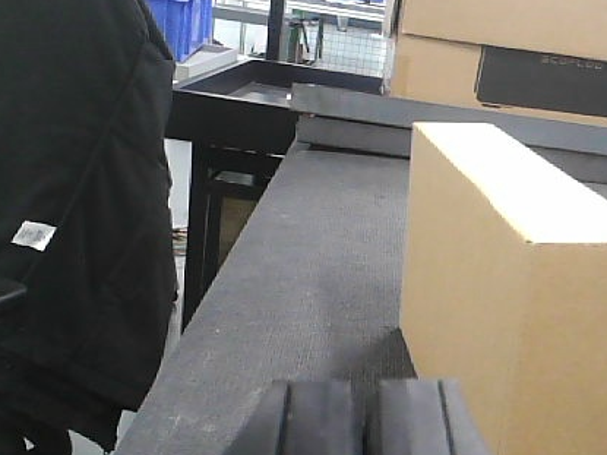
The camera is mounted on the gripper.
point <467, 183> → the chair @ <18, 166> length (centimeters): 65
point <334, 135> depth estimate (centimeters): 99
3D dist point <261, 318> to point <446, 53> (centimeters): 58
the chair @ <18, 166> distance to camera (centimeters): 85
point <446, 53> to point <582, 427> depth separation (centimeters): 67
